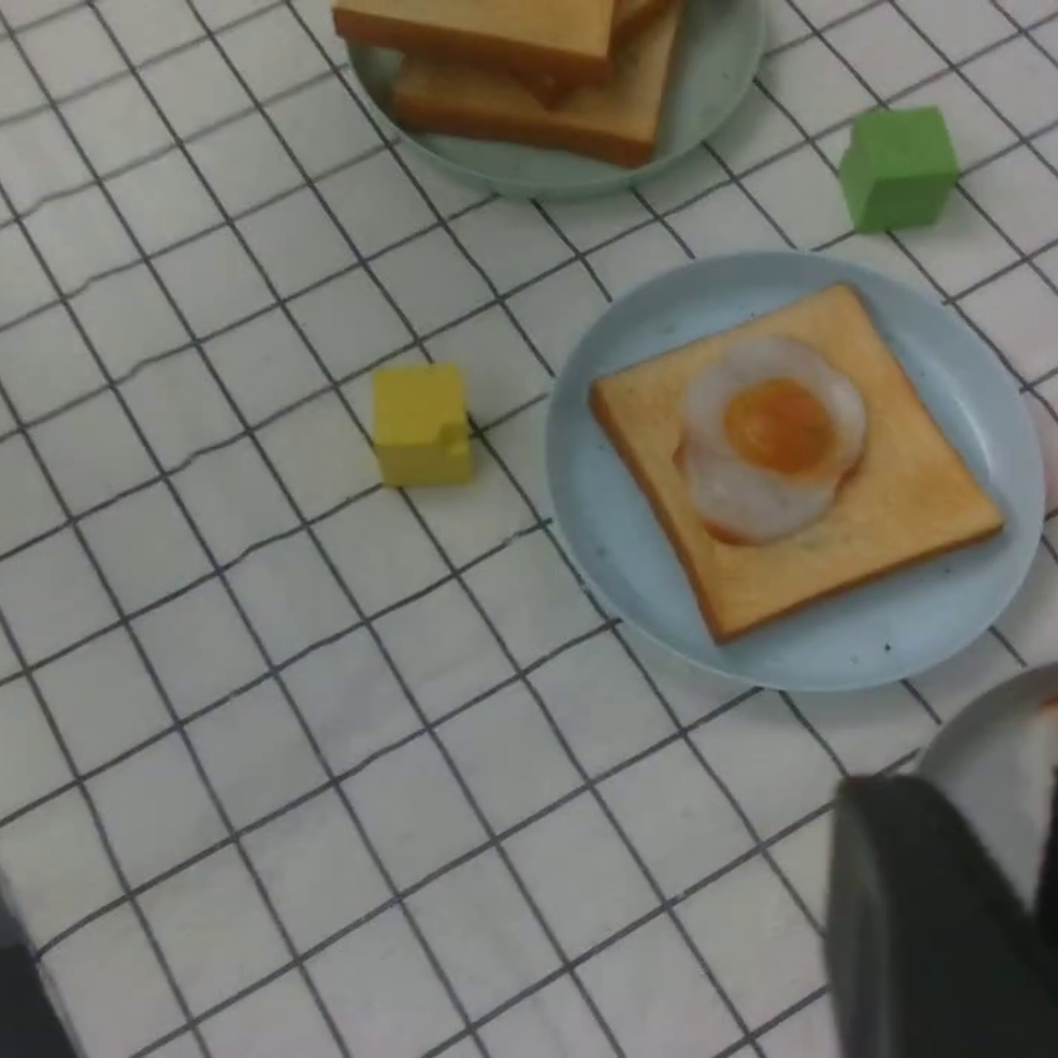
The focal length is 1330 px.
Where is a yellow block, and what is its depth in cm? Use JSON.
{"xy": [422, 438], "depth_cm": 49.8}
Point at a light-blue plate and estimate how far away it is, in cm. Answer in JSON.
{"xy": [860, 641], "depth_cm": 49.4}
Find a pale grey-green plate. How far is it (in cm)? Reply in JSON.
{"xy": [515, 171], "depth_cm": 58.4}
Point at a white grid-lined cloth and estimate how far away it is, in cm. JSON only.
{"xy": [390, 825], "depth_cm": 47.4}
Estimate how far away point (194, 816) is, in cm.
47.7
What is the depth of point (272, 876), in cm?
46.8
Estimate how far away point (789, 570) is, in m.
0.489
